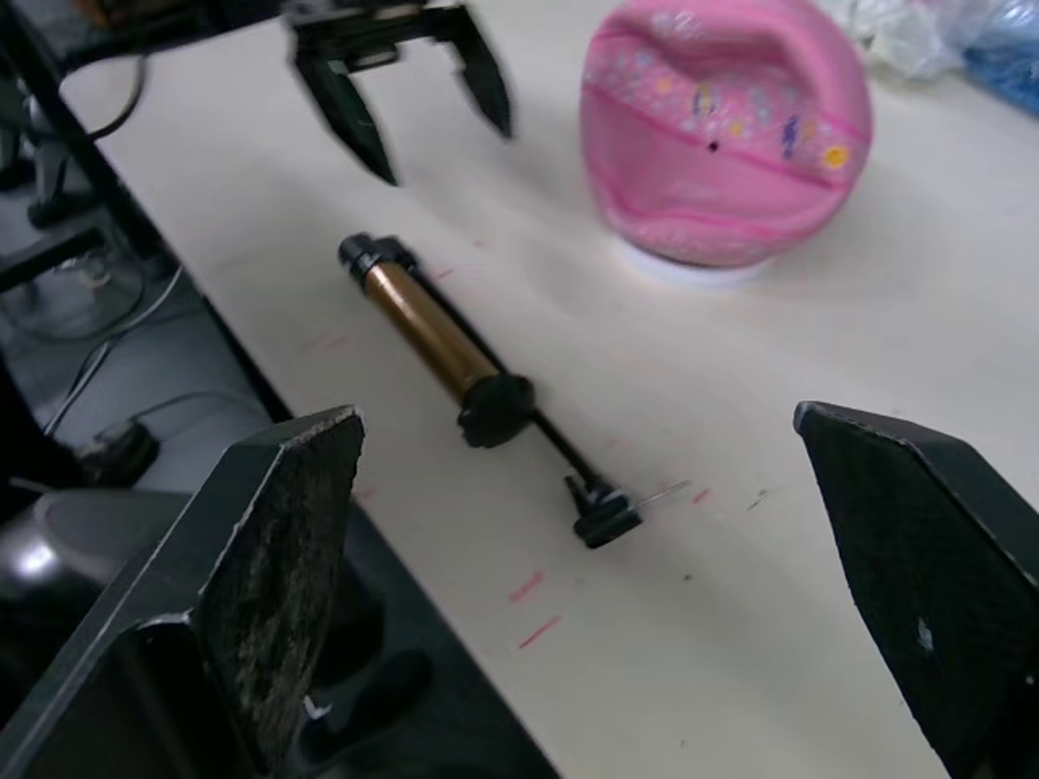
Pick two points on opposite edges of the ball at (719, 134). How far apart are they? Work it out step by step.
Physical size: about 16.7 cm
Edge pixels: (580, 134), (872, 134)
Apparent size = 872 - 580 = 292 px
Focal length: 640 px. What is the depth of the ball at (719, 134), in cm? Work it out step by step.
Depth = focal length * physical size / apparent size = 640 * 16.7 / 292 = 36.6 cm
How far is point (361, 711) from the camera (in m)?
0.79
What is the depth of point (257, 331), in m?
0.41
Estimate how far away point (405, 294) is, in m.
0.38
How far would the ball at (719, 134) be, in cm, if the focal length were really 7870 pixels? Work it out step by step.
Depth = focal length * physical size / apparent size = 7870 * 16.7 / 292 = 450.1 cm
